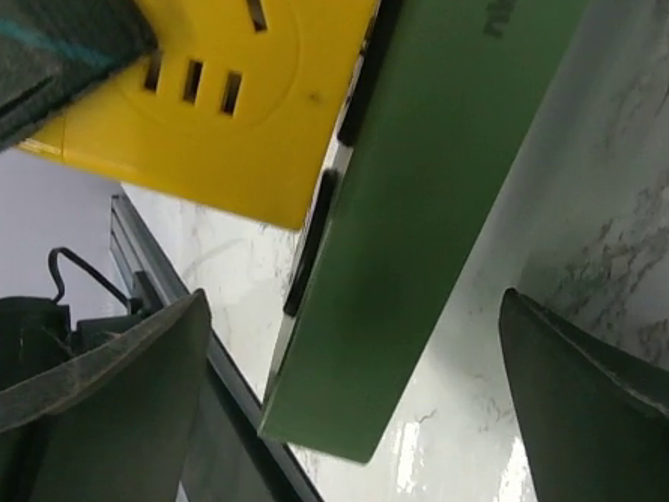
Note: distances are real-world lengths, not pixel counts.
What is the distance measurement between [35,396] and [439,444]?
0.128m

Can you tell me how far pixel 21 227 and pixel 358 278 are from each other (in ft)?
2.395

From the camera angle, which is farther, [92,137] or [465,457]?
[465,457]

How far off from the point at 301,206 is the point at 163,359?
0.041 m

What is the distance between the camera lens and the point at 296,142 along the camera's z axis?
0.098m

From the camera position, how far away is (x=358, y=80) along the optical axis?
10.2 centimetres

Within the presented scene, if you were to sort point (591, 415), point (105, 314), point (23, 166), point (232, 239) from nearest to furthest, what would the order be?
point (591, 415)
point (232, 239)
point (23, 166)
point (105, 314)

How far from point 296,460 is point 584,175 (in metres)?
0.213

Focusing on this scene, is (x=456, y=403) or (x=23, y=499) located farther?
(x=456, y=403)

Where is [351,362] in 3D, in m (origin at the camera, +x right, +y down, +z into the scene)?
(0.004, 0.024, 0.126)

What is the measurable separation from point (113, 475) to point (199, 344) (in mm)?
50

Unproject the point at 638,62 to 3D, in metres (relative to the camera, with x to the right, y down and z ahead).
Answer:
(0.063, -0.039, 0.116)

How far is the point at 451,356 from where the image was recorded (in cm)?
17.6

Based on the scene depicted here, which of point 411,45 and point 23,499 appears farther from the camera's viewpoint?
point 411,45

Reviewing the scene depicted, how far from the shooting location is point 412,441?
197mm

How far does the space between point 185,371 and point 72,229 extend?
2.302 ft

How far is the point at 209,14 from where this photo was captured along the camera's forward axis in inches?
3.46

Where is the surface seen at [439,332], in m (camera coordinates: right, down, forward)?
(0.032, 0.025, 0.180)

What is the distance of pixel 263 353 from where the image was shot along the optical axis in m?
0.314

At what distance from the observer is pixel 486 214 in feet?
0.356

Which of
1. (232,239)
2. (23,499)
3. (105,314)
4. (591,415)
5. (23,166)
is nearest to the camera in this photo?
(23,499)

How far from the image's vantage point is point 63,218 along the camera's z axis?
2.464ft

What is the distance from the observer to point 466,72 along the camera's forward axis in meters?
0.095
